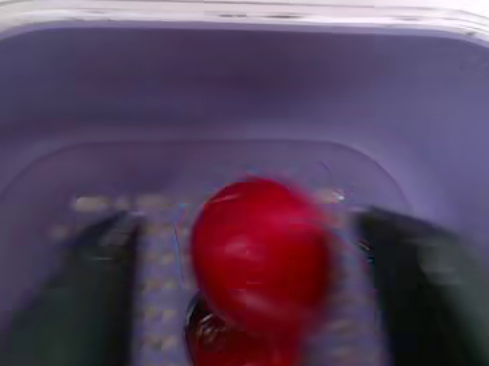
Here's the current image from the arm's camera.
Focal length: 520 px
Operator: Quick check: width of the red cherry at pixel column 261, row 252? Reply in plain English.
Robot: About 25 mm across.
